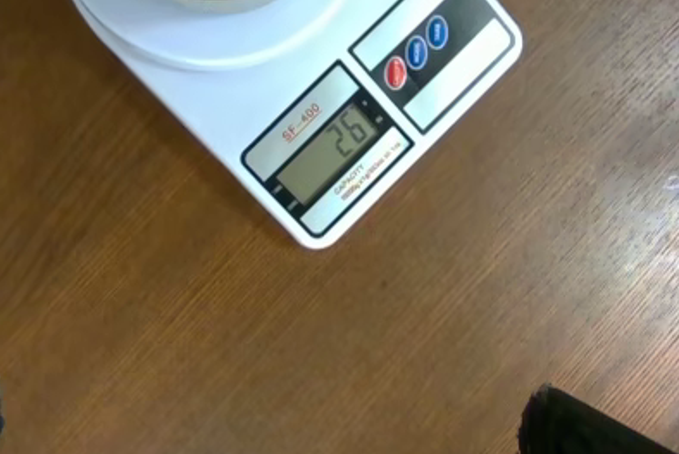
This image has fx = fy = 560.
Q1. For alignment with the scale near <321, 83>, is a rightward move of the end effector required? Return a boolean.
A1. True

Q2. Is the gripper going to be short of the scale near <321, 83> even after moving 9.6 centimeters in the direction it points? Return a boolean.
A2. True

